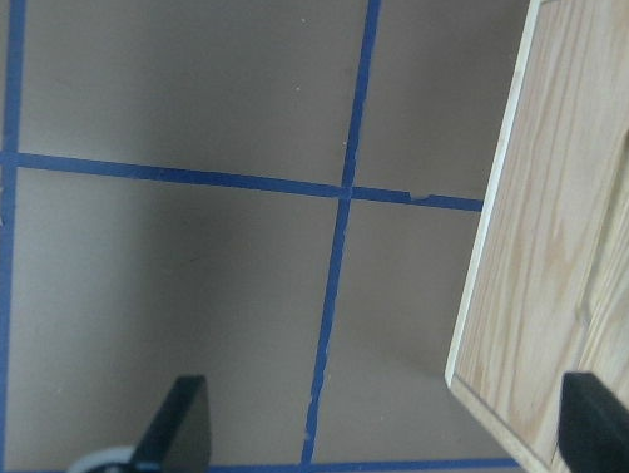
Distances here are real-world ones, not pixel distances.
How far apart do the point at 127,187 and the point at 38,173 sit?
0.06m

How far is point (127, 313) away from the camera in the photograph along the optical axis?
0.45m

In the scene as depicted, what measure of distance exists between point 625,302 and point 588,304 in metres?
0.03

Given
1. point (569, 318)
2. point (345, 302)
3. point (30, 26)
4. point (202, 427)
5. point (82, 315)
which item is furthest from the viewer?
point (345, 302)

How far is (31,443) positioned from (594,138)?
0.45 m

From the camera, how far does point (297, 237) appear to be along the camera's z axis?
459 mm

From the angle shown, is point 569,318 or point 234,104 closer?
point 569,318

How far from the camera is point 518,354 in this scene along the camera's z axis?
1.329 feet

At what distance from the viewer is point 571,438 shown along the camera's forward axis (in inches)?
5.27

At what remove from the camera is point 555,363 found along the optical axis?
0.36 m

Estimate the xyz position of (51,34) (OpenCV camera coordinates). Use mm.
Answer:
(-174, -134, 398)

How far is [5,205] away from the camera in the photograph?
1.356 feet

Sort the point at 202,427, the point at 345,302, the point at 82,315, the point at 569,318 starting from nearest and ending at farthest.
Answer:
the point at 202,427 < the point at 569,318 < the point at 82,315 < the point at 345,302

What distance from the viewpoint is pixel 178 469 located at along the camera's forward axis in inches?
4.66

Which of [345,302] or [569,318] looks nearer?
[569,318]

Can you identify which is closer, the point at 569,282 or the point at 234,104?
the point at 569,282

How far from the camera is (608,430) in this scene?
0.375 feet

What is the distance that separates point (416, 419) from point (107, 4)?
407mm

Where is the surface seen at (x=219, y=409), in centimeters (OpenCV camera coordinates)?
(-7.6, 14.0, 47.5)

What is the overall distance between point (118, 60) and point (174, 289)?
6.57 inches

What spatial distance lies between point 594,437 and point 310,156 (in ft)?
1.14

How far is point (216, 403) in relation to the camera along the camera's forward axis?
474 millimetres

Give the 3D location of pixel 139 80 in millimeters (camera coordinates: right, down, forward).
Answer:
(-121, -108, 414)
